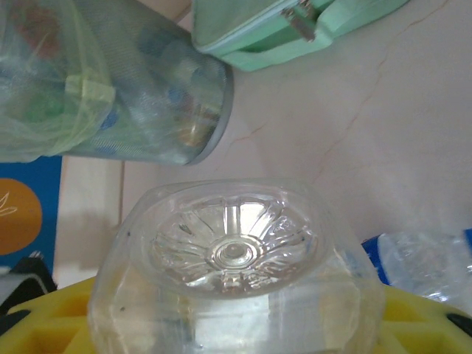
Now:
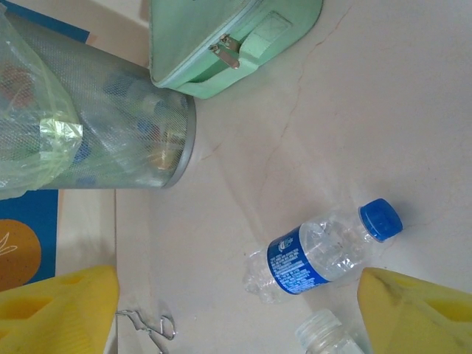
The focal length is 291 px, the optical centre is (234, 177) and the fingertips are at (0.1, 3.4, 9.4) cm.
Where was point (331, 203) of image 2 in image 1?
[407, 215]
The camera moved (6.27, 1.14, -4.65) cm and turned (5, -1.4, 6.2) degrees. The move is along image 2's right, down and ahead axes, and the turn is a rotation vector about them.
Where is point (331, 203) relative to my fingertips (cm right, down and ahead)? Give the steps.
In image 1: (407, 215)
Lens distortion: small
Without the rotation = (407, 215) rotated by (-5, 1.4, -6.2) degrees = (424, 222)
Parallax in x = 424 - 331 = 93 px
Pixels from centre = 424 - 234 = 190 px
Depth = (focal length · move right - pixels from centre · move ahead) / parallax = (291 · 6.27 - 190 · (-4.65)) / 93 = (1824.57 - (-883.5)) / 93 = 2708.07 / 93 = 29.1 cm
Right of the camera = (x - centre x) · depth / focal length = (331 - 234) · 29.1 / 291 = 9.7 cm
Down from the camera = (y - centre y) · depth / focal length = (203 - 177) · 29.1 / 291 = 2.6 cm
Offset = (right, down, depth) - fingertips = (9.7, 2.6, 29.1) - (0.1, 3.4, 9.4) = (9.6, -0.8, 19.7) cm
Is that point where the fingertips would close? no
